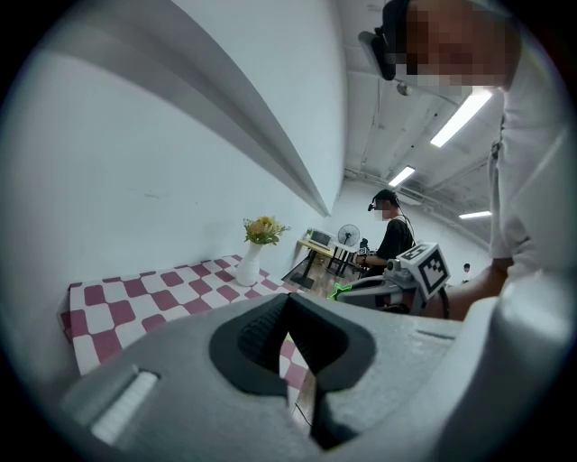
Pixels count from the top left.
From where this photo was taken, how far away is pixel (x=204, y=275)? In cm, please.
51.0 cm

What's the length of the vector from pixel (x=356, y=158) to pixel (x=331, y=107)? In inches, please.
103.7 in

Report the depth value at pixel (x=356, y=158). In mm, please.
3123 mm

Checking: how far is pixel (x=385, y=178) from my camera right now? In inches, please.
137.9 in

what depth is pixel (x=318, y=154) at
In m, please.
1.131 m

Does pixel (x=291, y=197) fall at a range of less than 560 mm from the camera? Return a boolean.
False

